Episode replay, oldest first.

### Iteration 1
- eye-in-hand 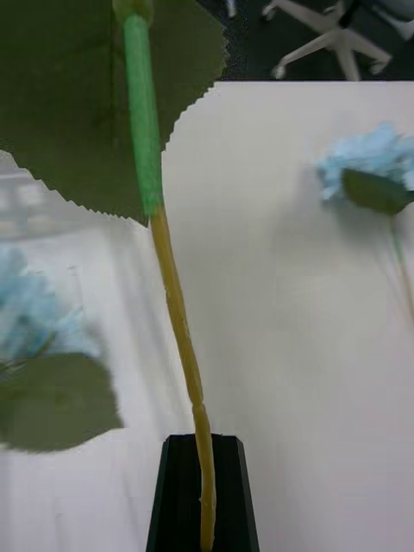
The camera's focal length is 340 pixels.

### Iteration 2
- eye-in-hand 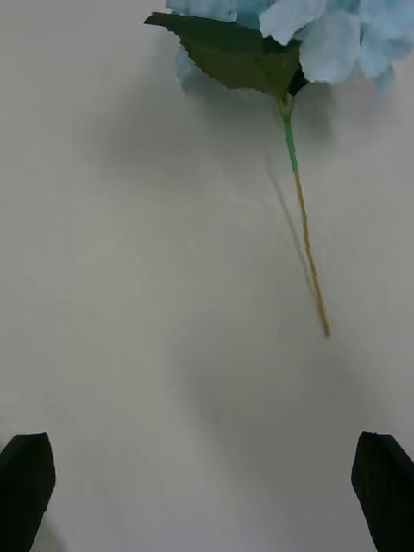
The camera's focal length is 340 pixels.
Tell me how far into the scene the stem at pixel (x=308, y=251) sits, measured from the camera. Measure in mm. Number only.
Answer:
283
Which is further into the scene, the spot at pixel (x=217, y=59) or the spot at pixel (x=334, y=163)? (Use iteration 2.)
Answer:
spot at pixel (x=334, y=163)
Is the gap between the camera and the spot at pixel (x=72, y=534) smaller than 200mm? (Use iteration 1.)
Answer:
no
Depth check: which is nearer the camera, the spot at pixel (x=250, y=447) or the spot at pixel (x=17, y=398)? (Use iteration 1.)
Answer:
spot at pixel (x=17, y=398)
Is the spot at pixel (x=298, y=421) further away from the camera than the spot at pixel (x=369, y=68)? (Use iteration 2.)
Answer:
yes
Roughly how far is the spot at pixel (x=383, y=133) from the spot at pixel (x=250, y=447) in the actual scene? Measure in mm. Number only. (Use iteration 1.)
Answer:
361
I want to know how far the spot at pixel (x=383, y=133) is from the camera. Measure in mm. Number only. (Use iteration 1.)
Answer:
375
